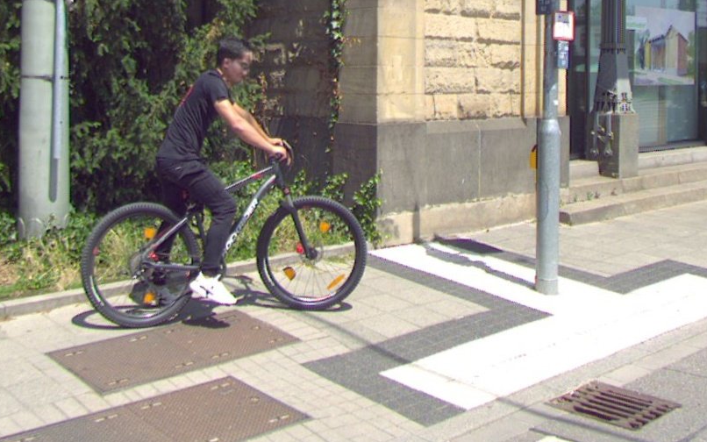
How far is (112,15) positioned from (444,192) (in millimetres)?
3324

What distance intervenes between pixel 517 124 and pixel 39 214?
4771mm

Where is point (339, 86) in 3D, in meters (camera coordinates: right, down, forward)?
(-0.12, -1.14, 7.60)

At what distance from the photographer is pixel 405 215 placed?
7558 millimetres

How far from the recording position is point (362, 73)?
7380 millimetres

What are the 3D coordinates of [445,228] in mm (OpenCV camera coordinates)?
(821, 50, 8023)

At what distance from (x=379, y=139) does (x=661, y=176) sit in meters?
4.91

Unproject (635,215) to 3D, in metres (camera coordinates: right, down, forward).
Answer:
(2.94, -0.08, 9.38)

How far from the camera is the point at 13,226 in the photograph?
6406 millimetres

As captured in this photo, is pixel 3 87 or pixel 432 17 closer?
pixel 3 87

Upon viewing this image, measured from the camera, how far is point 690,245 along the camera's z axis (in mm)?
8088

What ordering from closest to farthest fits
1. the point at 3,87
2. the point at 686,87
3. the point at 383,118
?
the point at 3,87 < the point at 383,118 < the point at 686,87

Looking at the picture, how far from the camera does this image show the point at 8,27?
6230 millimetres

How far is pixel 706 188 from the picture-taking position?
10934 millimetres

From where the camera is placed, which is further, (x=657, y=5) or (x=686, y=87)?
(x=686, y=87)

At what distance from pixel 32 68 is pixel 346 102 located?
8.82ft

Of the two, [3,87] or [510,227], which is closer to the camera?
[3,87]

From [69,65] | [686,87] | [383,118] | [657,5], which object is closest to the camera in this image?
[69,65]

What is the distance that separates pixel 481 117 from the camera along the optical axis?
8346 mm

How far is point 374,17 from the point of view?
23.6ft

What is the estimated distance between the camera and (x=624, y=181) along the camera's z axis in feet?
33.3

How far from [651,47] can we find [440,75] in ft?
16.2

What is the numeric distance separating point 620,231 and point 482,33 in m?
2.24
